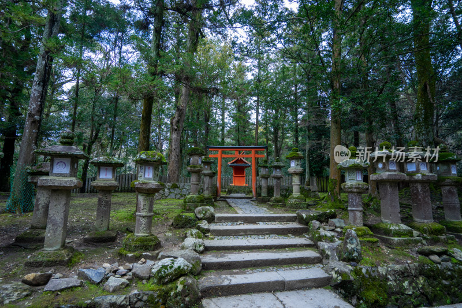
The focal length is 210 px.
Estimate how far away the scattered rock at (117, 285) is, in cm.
279.8
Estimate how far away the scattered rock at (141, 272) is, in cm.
304.3
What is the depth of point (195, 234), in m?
4.46
